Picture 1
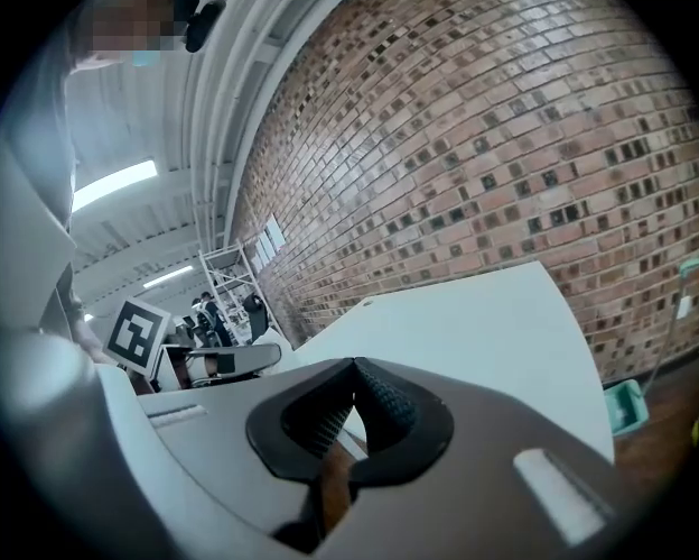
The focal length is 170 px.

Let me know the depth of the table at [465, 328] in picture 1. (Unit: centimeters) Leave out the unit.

33.0

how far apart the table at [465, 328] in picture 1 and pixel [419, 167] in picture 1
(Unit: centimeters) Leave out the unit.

55.4

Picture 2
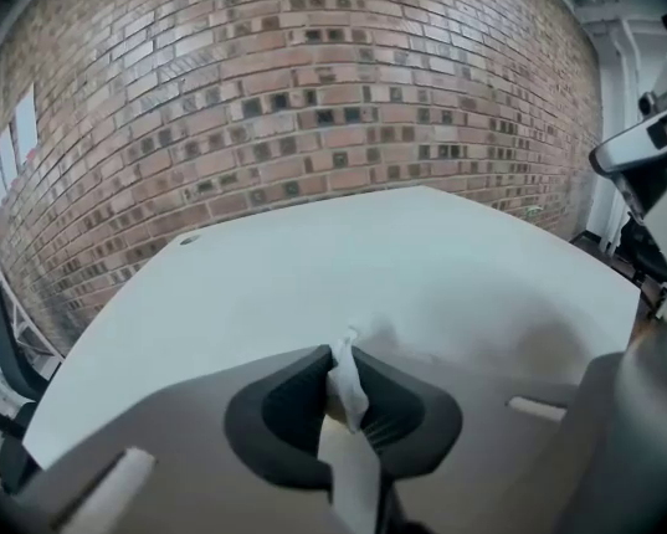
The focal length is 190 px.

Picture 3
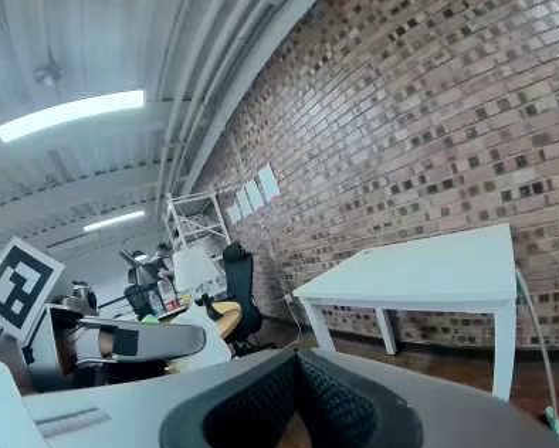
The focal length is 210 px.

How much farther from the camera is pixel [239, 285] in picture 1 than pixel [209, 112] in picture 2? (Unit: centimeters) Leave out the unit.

213.0

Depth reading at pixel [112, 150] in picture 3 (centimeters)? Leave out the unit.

276.4

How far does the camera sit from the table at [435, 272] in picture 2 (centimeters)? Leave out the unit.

20.6

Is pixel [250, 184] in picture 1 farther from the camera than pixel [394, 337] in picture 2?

yes

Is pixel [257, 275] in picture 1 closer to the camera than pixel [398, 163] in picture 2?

no

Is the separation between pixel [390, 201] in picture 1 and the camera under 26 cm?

no

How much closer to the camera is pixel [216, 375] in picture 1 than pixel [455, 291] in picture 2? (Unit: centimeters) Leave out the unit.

4.5

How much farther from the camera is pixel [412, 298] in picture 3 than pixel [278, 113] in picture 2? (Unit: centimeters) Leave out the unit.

10.0

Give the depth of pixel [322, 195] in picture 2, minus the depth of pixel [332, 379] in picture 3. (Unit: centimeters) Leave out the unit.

45.3

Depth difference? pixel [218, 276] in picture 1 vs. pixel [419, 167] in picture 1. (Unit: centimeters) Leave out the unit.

166.6

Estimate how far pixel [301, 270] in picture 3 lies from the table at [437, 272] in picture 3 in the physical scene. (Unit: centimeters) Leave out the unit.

134.3

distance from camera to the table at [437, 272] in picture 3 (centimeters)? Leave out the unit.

53.3

